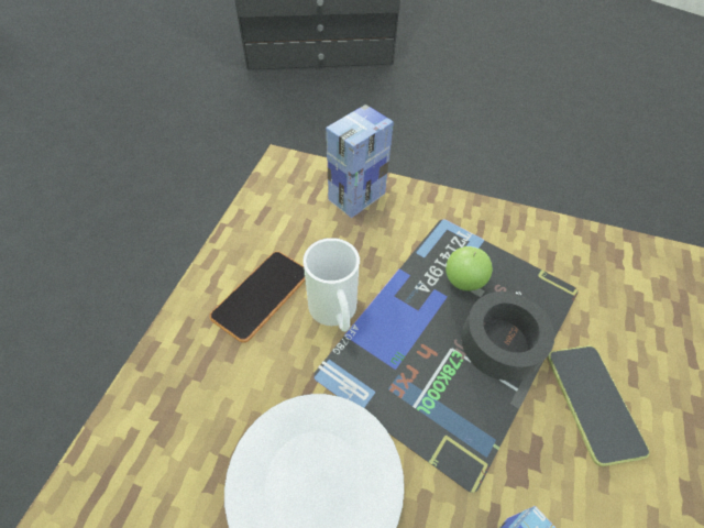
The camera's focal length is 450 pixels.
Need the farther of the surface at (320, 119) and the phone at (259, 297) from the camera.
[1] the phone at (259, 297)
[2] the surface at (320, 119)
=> 2
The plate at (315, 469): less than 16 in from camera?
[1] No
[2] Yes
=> 1
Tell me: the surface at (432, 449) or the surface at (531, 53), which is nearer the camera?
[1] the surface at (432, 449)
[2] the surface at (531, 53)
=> 1
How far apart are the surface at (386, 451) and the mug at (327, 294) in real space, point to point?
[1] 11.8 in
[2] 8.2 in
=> 2
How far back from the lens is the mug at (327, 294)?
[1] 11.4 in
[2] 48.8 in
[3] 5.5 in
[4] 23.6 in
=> 4
